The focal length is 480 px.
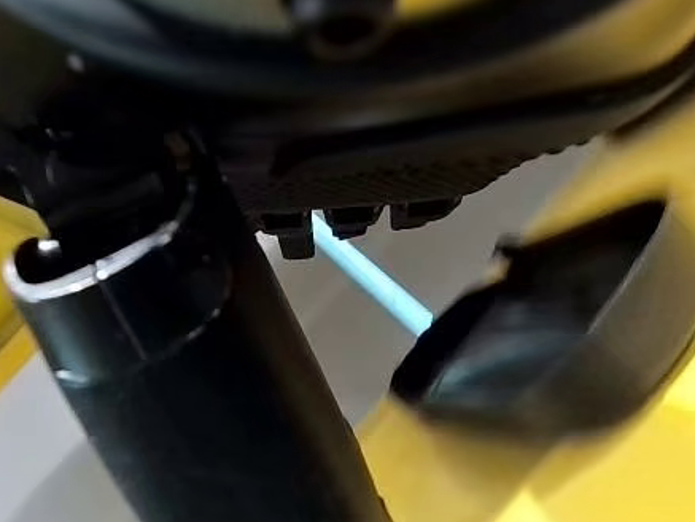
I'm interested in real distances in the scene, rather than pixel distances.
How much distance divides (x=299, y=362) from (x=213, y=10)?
0.135 feet

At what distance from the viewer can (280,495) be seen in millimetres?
60

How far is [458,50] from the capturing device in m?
0.052

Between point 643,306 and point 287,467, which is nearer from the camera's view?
point 287,467

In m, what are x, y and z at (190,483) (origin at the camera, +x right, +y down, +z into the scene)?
(-0.020, 0.028, 0.056)

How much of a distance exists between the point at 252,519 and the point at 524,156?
0.061 meters

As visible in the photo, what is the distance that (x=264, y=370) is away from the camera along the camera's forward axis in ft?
0.192

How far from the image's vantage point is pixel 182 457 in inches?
2.18

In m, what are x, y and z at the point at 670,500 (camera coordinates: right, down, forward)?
(0.111, 0.083, 0.169)

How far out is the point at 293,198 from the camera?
78mm

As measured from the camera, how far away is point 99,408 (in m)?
0.054

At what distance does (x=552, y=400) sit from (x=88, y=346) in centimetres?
22.1

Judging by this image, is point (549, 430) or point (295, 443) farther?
point (549, 430)

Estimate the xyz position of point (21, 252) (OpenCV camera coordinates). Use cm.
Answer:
(-4.2, -0.1, 5.7)

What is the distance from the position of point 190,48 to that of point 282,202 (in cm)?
3.4

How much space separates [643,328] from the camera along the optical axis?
0.225 meters

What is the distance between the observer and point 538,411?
0.759 ft

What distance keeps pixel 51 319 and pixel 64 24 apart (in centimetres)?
3.0

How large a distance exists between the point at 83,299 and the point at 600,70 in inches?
2.39

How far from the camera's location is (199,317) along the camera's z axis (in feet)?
0.176

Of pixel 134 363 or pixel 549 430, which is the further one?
pixel 549 430
